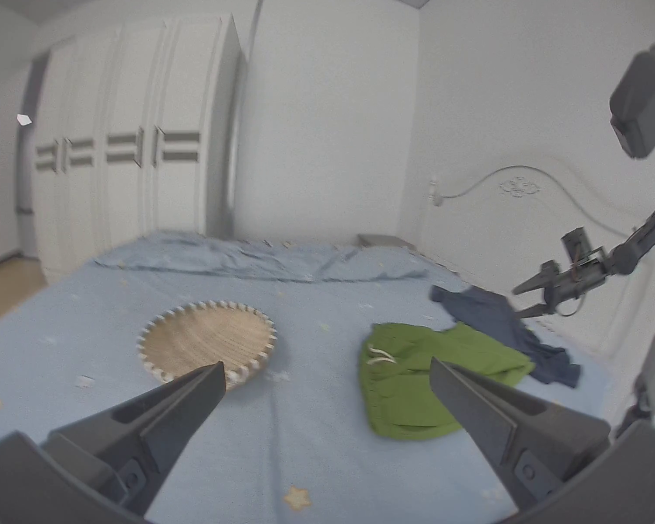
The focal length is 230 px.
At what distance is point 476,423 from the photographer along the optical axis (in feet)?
0.196

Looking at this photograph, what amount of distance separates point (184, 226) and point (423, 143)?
6.312 feet

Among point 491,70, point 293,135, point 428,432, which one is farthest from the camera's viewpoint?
point 293,135

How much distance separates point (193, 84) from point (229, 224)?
1088mm

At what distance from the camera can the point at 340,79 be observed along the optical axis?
62.96 inches

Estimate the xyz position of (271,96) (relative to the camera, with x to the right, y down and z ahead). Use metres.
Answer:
(-0.457, -1.344, 1.550)

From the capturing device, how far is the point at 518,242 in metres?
0.864

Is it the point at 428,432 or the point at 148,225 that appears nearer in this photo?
the point at 428,432

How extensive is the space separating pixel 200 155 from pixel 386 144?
1.553m

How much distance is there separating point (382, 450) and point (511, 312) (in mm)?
856

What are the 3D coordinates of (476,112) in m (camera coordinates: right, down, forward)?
(0.915, -0.909, 1.060)

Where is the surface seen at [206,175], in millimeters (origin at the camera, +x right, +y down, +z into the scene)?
(-736, -517, 1211)

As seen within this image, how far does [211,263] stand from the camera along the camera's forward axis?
876mm

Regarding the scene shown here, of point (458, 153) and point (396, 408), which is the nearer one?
point (396, 408)

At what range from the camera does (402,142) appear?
6.221 ft

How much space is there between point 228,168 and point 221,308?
150.2 cm

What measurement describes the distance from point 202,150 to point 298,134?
0.853 meters

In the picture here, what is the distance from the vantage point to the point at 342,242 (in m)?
2.068

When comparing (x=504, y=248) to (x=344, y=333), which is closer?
(x=344, y=333)

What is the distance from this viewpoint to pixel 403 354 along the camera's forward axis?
0.505 metres

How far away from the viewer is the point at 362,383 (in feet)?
1.274

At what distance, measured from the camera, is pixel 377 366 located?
0.449 meters

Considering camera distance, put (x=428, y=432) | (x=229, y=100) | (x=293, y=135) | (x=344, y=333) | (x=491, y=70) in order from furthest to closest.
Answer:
(x=293, y=135) > (x=229, y=100) > (x=491, y=70) > (x=344, y=333) > (x=428, y=432)
